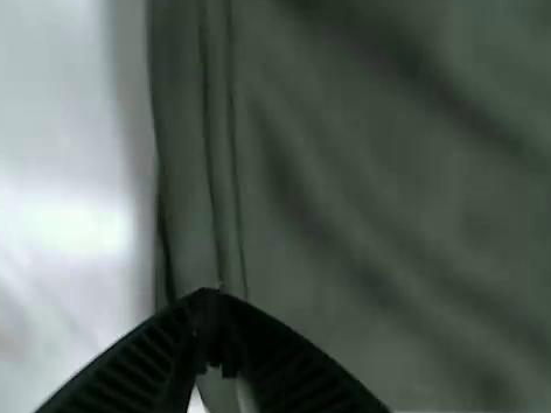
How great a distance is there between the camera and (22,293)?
0.518 feet

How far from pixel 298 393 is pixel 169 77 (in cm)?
8.4

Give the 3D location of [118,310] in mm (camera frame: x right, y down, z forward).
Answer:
(-50, 33, 166)

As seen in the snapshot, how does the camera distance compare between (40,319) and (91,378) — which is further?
(40,319)

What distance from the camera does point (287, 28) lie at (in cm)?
14.0

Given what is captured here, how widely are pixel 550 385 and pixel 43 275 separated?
0.18 m

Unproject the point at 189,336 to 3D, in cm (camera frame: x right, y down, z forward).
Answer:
(-1.8, 2.8, 11.1)

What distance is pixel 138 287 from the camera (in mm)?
163

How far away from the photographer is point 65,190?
0.471 feet

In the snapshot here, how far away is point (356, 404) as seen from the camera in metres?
0.09

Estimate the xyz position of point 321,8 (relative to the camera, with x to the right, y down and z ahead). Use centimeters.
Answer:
(1.2, -5.0, 13.9)

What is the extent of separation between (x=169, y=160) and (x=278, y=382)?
7.3 cm

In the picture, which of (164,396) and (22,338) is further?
(22,338)

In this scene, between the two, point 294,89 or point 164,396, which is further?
point 294,89

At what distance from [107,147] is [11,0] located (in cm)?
4.3

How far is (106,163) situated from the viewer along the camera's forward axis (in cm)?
14.4

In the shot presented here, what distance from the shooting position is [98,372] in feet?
0.31

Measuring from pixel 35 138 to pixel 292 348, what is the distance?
84mm

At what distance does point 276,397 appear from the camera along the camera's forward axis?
9.3cm

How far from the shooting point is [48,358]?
6.87 inches

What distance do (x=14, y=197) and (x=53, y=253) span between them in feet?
0.07
